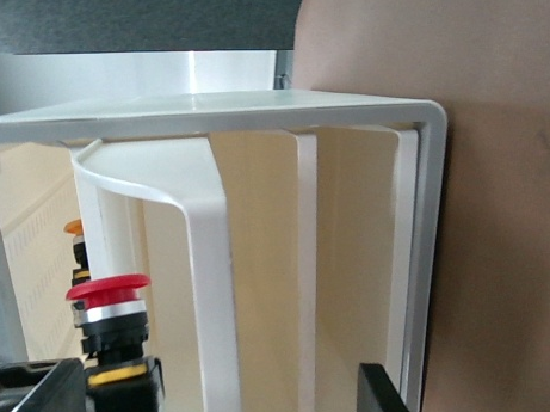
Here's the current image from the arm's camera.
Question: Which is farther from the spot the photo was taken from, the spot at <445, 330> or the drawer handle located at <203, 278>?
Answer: The spot at <445, 330>

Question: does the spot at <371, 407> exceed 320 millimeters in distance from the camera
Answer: No

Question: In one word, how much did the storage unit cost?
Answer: Unknown

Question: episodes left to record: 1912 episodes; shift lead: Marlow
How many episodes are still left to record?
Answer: There are 1912 episodes left to record.

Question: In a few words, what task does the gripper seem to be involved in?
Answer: Handling items at a drawer unit

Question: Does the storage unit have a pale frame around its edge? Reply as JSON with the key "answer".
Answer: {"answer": "yes"}

